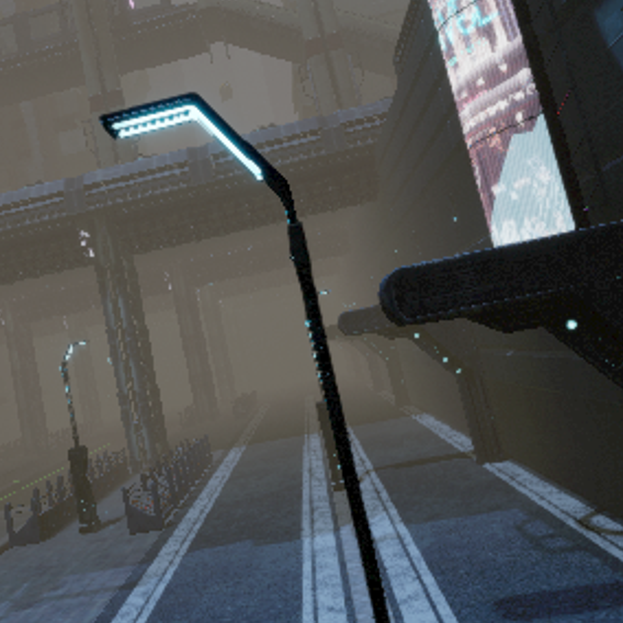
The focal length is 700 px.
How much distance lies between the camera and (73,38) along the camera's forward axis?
146ft

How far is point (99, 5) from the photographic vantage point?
139 feet

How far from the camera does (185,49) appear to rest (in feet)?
157

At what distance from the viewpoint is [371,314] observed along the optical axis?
2123 centimetres

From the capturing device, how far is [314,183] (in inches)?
1259

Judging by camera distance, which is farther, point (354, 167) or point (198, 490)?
point (354, 167)

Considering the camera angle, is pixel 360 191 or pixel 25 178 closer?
pixel 360 191

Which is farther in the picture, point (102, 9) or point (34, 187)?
point (102, 9)

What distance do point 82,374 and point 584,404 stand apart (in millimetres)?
58289

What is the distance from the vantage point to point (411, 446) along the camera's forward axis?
2632cm

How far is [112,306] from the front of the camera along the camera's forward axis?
1249 inches

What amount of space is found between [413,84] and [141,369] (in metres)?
17.5

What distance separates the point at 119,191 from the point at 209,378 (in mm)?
25416

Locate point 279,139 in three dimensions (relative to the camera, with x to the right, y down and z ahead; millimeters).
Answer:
(-1593, -7743, 31106)

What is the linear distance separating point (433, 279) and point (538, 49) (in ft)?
15.3

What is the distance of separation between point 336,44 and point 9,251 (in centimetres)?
2339

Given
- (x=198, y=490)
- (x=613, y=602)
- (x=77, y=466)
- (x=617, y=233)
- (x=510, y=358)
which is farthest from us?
(x=198, y=490)

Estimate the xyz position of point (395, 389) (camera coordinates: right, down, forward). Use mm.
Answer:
(4091, 3998, 39210)

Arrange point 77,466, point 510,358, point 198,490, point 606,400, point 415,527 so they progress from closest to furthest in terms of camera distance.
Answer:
point 606,400 < point 415,527 < point 510,358 < point 77,466 < point 198,490

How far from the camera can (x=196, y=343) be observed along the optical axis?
51.4m

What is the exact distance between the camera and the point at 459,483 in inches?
763

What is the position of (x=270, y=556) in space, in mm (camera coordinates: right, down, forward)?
(-1002, 5160, 15423)

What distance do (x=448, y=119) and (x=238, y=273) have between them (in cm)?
3421
